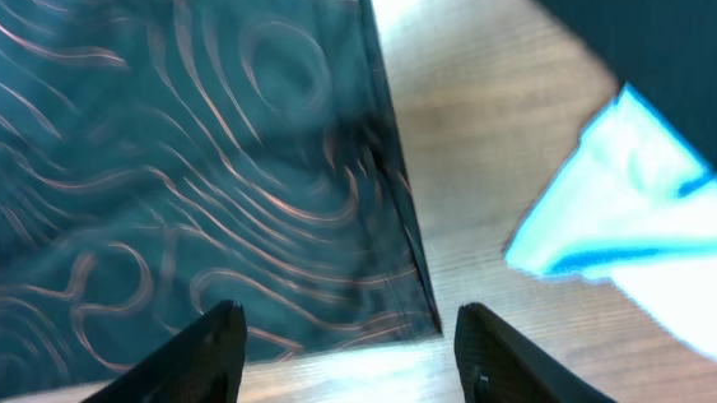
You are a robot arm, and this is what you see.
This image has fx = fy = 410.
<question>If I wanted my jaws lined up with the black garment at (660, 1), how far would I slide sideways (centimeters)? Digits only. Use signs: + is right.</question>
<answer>12.8</answer>
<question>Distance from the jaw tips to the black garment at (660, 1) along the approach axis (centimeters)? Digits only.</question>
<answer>11.2</answer>
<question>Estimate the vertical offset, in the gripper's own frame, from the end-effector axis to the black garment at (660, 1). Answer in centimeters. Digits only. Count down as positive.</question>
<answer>-6.5</answer>
